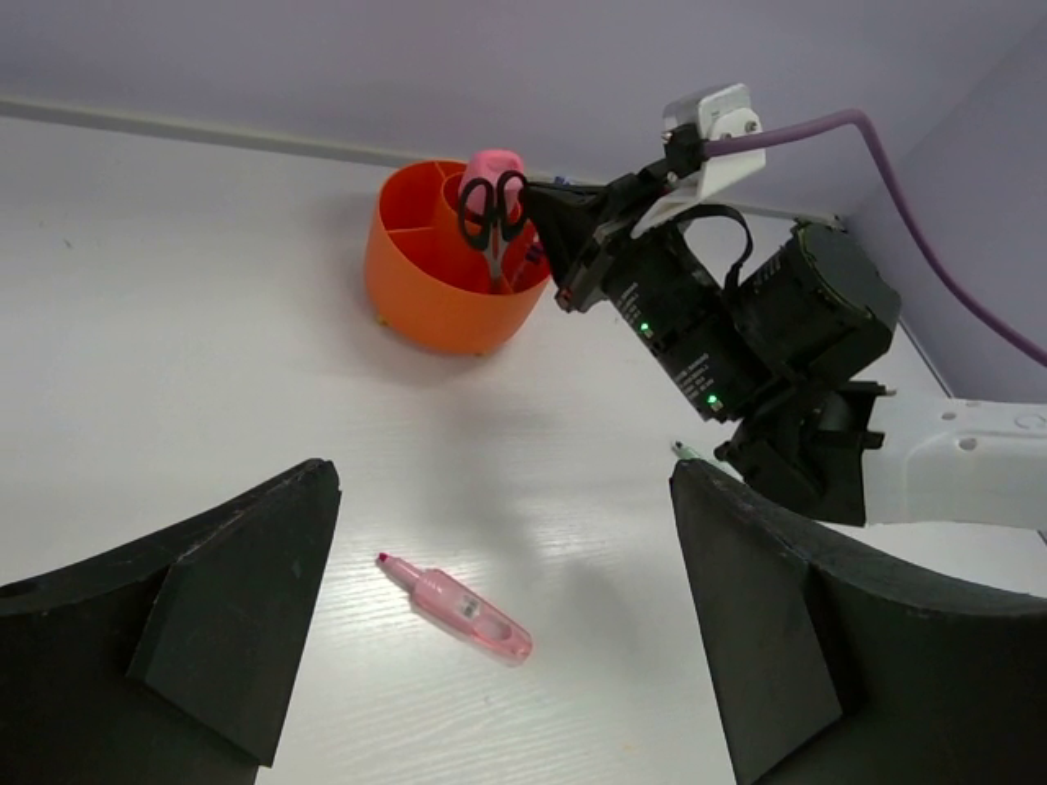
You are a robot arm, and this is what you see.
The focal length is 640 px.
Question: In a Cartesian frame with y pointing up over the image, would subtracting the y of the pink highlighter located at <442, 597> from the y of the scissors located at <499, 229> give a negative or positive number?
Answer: Positive.

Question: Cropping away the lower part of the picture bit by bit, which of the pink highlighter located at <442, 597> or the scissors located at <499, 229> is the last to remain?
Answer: The scissors.

